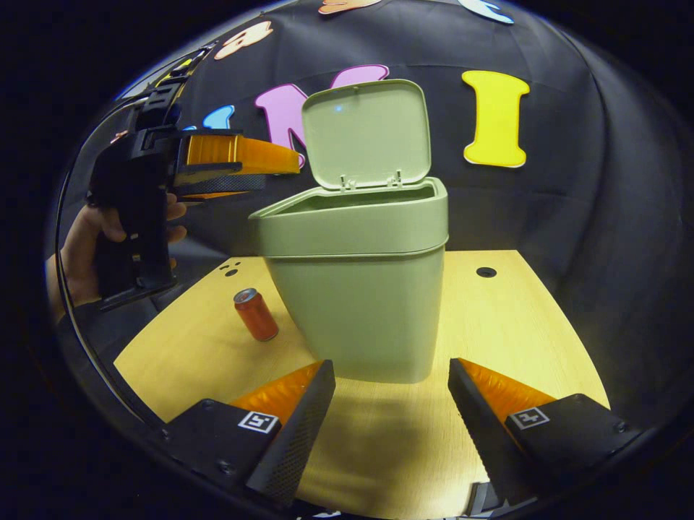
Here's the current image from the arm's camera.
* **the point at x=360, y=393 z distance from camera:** 30.2 cm
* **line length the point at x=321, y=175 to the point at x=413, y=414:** 44.1 cm
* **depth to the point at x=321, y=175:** 36.4 cm
